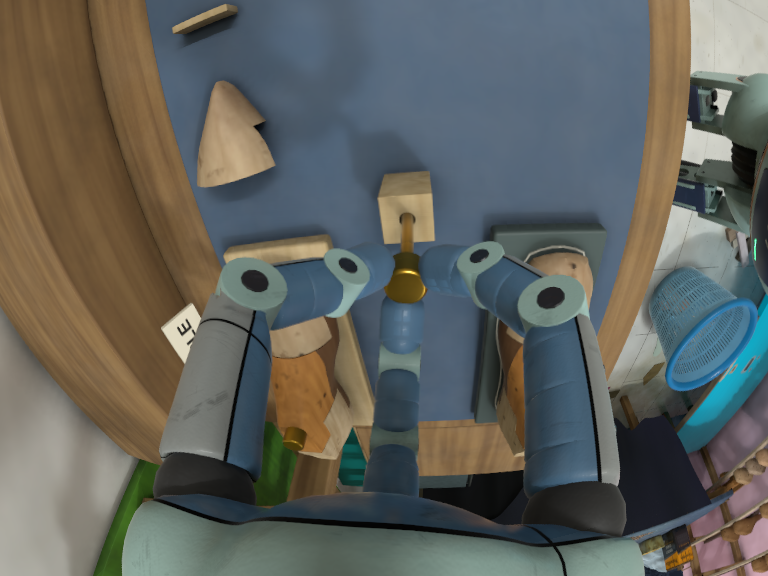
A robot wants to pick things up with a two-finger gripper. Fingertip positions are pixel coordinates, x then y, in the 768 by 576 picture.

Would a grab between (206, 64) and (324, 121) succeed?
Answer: No

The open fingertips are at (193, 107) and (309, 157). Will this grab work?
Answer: Yes

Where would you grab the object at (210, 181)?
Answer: [[194, 148], [288, 132]]

